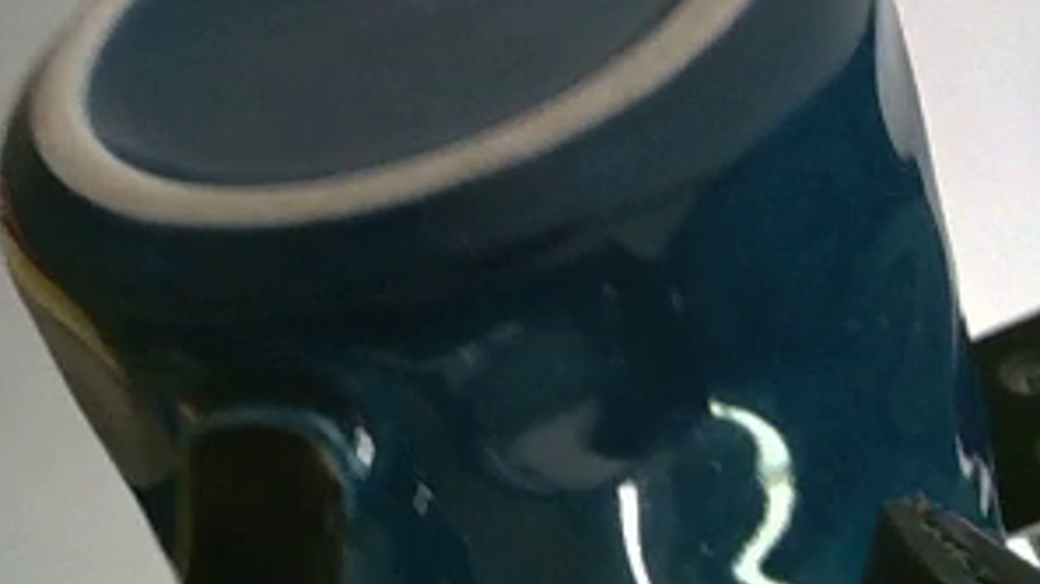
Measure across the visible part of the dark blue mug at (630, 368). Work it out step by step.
True span ≈ 7.5 cm
Opposite edges: (122, 475), (955, 301)
Span in the image = √((955 - 122)² + (475 - 301)²) = 851 px
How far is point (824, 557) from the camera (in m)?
0.12
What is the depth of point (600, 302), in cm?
10.0
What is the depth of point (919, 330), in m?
0.12
